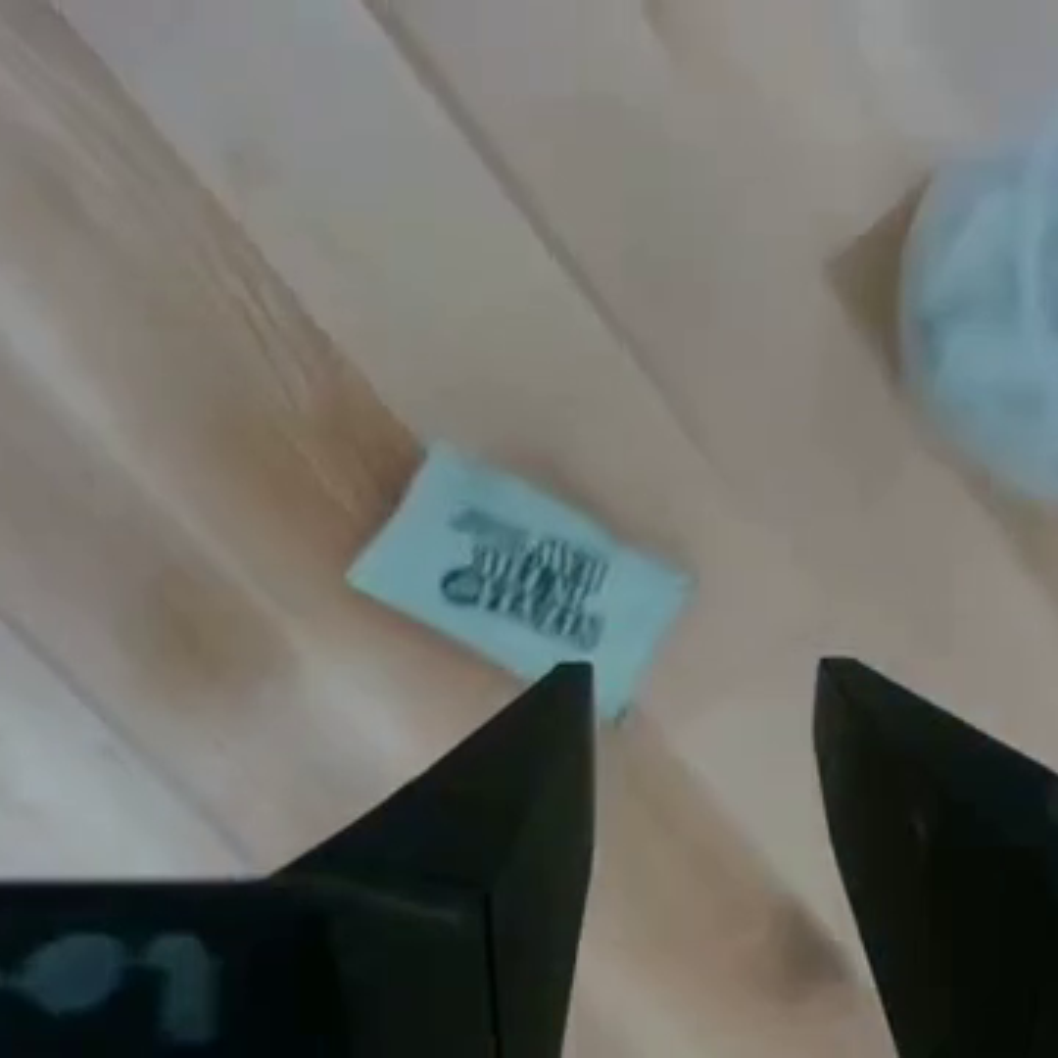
Set the gripper width for the green packet at 501,568: how wide is it?
About 3.3cm.
Actual length of the green packet at 501,568, please.
About 5.8cm.
